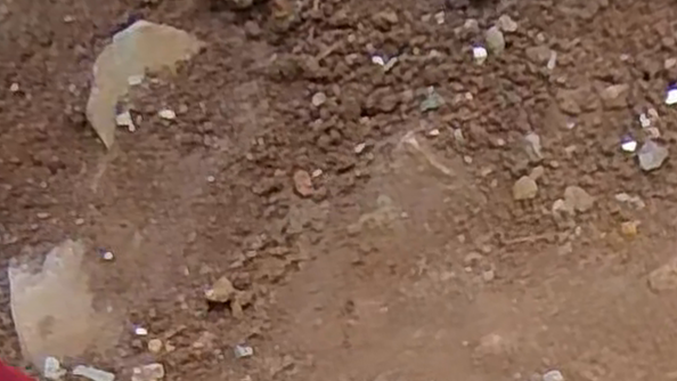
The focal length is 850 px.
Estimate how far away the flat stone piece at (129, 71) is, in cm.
95.2
